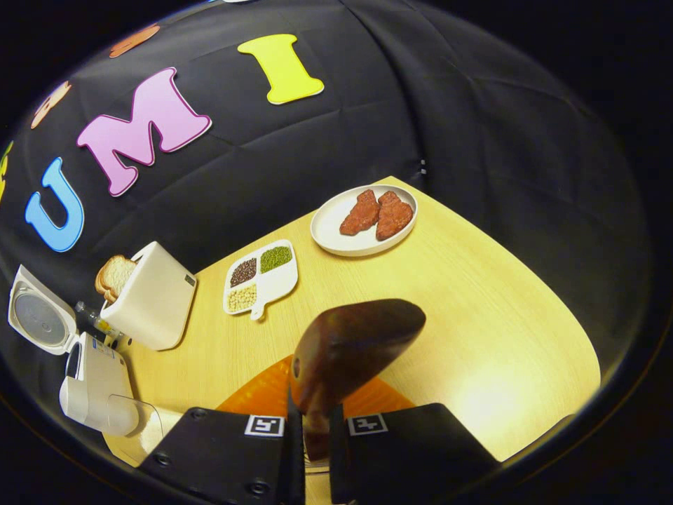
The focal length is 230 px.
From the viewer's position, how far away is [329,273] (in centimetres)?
34.3

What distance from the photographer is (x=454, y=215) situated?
1.116 ft

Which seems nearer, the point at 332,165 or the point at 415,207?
the point at 415,207

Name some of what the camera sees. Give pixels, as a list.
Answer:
- dark wooden spoon [353, 339]
- cooker [93, 382]

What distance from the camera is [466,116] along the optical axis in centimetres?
44.2

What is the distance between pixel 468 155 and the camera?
54.1 centimetres

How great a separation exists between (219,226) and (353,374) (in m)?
0.614

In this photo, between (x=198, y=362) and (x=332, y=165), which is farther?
(x=332, y=165)

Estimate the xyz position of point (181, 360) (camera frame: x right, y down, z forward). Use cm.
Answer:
(-27.6, 22.4, 29.1)

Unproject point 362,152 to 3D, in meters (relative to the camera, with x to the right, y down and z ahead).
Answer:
(0.083, -0.337, 0.608)

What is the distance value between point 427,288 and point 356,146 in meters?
0.521

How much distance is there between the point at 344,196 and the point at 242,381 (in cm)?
42.8

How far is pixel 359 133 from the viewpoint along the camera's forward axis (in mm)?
571

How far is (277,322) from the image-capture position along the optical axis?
302mm

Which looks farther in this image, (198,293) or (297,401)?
(198,293)

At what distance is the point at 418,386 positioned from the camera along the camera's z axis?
17.5 centimetres

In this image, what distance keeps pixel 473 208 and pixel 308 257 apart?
2.019ft

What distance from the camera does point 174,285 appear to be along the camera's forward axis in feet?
1.212
